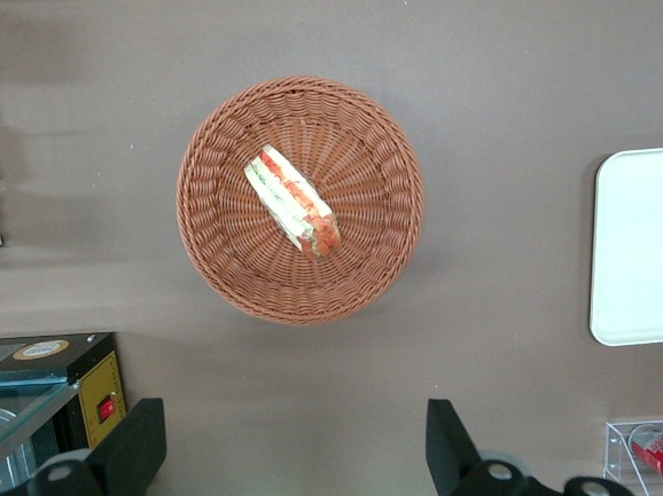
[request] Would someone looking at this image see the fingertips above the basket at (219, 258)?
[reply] No.
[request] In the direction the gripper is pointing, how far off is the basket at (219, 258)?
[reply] Still 0.403 m.
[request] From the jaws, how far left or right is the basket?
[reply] 0.128 m left or so.
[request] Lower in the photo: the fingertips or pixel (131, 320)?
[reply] The fingertips are lower in the photo.
